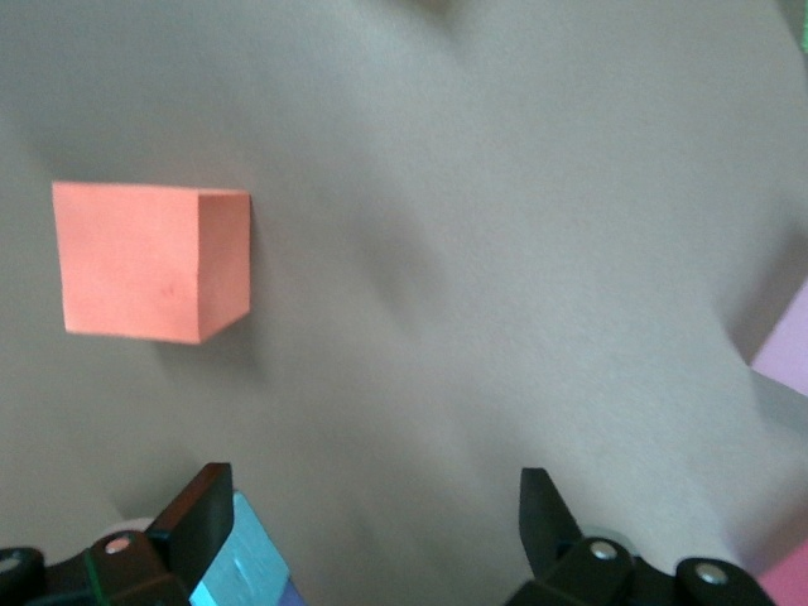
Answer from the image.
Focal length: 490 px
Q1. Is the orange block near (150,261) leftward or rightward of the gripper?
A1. left

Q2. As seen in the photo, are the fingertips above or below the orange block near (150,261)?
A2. below

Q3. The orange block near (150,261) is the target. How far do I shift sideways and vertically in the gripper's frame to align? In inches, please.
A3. 3.7 left and 3.1 up

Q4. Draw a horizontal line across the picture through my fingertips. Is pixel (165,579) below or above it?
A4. below

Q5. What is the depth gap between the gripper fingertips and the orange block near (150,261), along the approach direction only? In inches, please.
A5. 1.6

